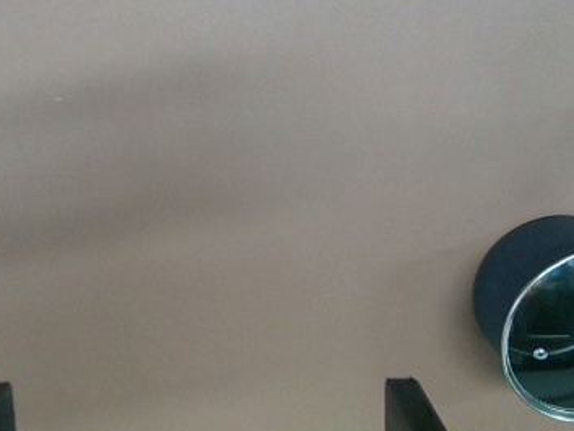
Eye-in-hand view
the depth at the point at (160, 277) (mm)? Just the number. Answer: 607
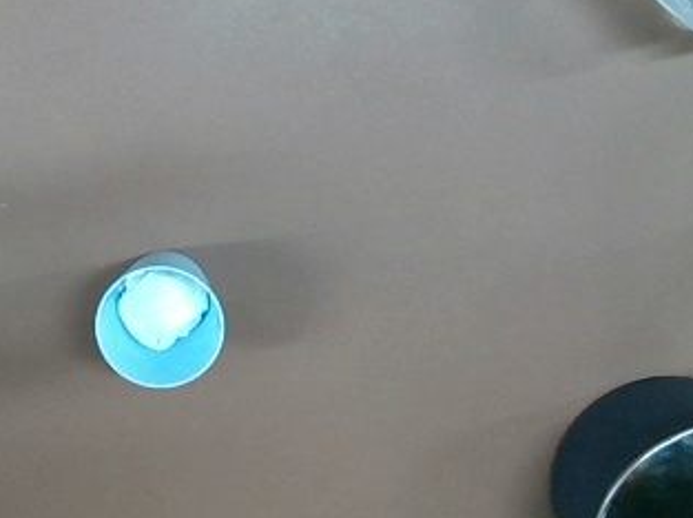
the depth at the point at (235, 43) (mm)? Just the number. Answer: 543
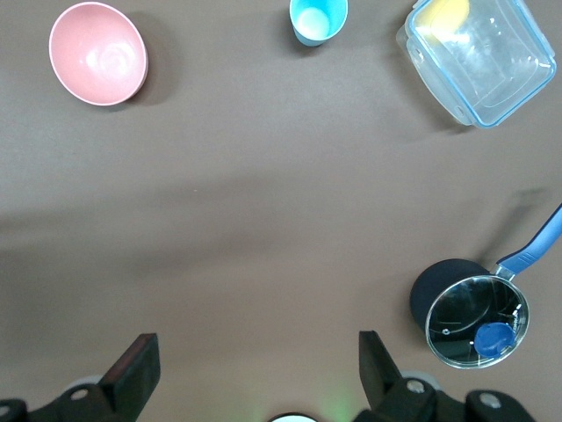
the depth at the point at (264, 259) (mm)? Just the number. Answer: 608
